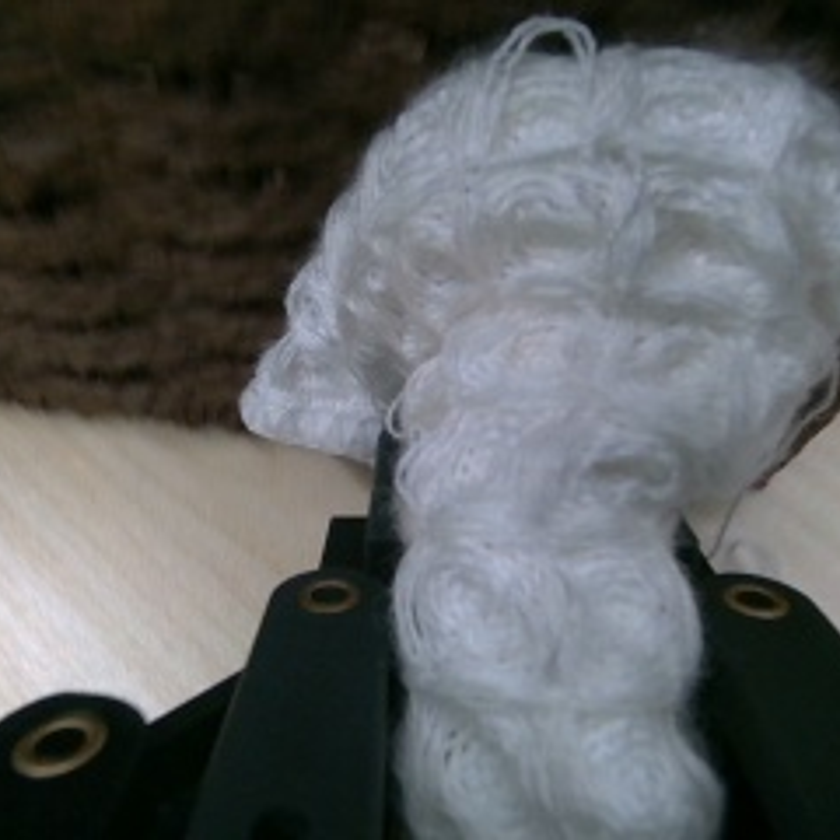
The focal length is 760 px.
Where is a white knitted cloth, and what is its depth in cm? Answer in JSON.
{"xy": [579, 281], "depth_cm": 6.4}
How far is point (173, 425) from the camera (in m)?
0.132
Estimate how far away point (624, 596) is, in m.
0.065
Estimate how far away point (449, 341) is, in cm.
7.1
